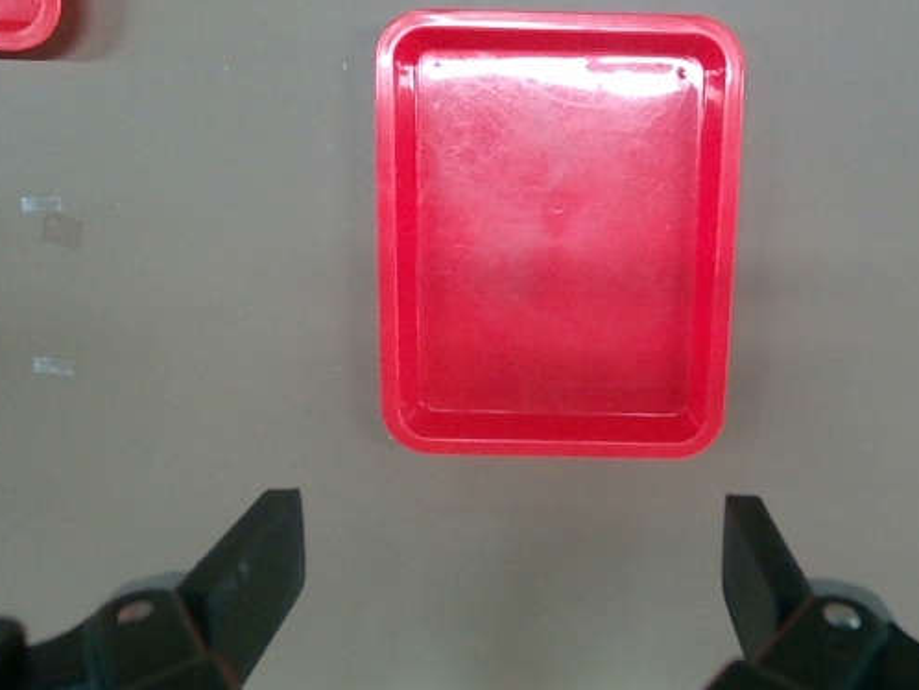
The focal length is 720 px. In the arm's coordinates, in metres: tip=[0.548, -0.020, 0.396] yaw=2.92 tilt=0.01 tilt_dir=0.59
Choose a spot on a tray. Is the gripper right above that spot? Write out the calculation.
Tray: pixel (560, 146)
Going straight down, the gripper lands at: (552, 263)
Offset right in the picture ≈ 0.007 m
Offset up in the picture ≈ 0.091 m
Picture right, in the arm's axes = (cos(yaw), sin(yaw)) = (cos(2.92), sin(2.92)) = (-0.976, 0.220)
Picture up, in the arm's axes = (-sin(yaw), cos(yaw)) = (-0.220, -0.976)
Move = offset right × picture right + offset up × picture up = 0.007 × (-0.976, 0.220) + 0.091 × (-0.220, -0.976) = (-0.027, -0.087) m
Target = tip + move = (0.548, -0.020) + (-0.027, -0.087) = (0.521, -0.107) m
Length of the move = √((-0.027)² + (-0.087)²) = 0.091 m
Lined up (within 0.02 m)? 0.091 ≥ 0.02, so no
